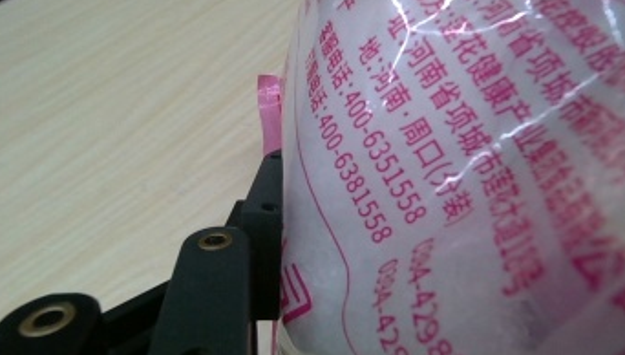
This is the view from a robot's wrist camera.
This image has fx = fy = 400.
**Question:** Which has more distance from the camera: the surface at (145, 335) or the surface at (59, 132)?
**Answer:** the surface at (59, 132)

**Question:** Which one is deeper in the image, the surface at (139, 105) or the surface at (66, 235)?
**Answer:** the surface at (139, 105)

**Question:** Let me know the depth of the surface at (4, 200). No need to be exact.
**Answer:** 23 centimeters

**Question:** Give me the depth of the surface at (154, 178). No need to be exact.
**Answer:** 21 centimeters

